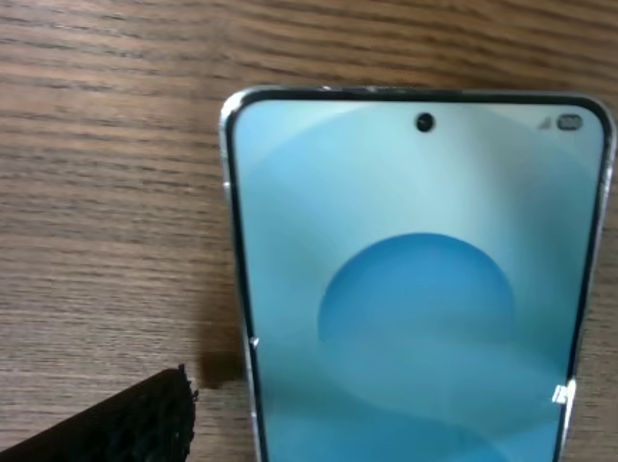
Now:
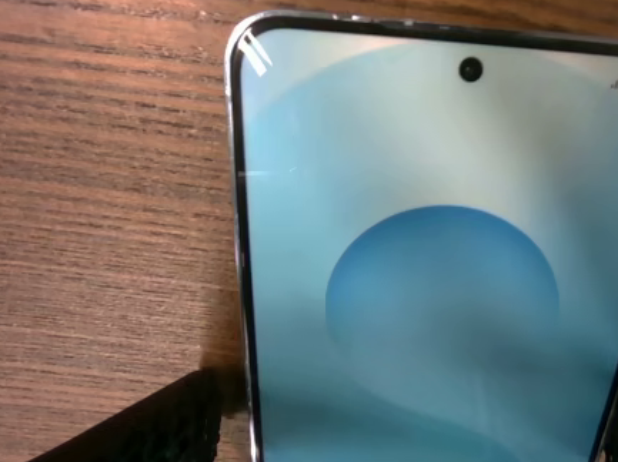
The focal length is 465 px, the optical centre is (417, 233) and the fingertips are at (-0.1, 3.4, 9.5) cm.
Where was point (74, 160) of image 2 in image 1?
[80, 217]
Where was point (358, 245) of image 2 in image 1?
[344, 272]
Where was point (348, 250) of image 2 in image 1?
[335, 276]
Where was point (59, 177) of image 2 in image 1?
[64, 233]
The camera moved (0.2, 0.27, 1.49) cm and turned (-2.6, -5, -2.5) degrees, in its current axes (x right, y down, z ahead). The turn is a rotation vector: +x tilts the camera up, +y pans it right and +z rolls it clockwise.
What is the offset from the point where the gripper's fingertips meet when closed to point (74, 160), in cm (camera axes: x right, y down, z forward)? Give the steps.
Match in image 1: (80, 217)
Lens distortion: small
Without the rotation = (80, 217) rotated by (2.6, 5, 2.5) degrees = (139, 184)
Shift in x = 139 − 74 = 65 px
Pixels from centre = 139 − 417 = -278 px
Depth = (focal length × move right − pixels from centre × move ahead) / shift = (465 × 0.2 − (-278) × 1.49) / 65 = (93 − (-414.22)) / 65 = 507.22 / 65 = 7.8 cm
Right of the camera = (x − centre x) × depth / focal length = (74 − 417) × 7.8 / 465 = -5.8 cm
Down from the camera = (y − centre y) × depth / focal length = (160 − 233) × 7.8 / 465 = -1.2 cm
From the fingertips = (right, down, depth) − fingertips = (-5.8, -1.2, 7.8) − (-0.1, 3.4, 9.5) = (-5.7, -4.6, -1.7) cm
Between the fingers? no
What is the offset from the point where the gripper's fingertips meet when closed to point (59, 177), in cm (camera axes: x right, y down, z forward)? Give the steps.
Match in image 1: (64, 233)
Lens distortion: small
Without the rotation = (64, 233) rotated by (2.6, 5, 2.5) degrees = (124, 199)
Shift in x = 124 − 59 = 65 px
Pixels from centre = 124 − 417 = -293 px
Depth = (focal length × move right − pixels from centre × move ahead) / shift = (465 × 0.2 − (-293) × 1.49) / 65 = (93 − (-436.57)) / 65 = 529.57 / 65 = 8.1 cm
Right of the camera = (x − centre x) × depth / focal length = (59 − 417) × 8.1 / 465 = -6.2 cm
Down from the camera = (y − centre y) × depth / focal length = (177 − 233) × 8.1 / 465 = -1.0 cm
From the fingertips = (right, down, depth) − fingertips = (-6.2, -1.0, 8.1) − (-0.1, 3.4, 9.5) = (-6.1, -4.4, -1.4) cm
Between the fingers? no
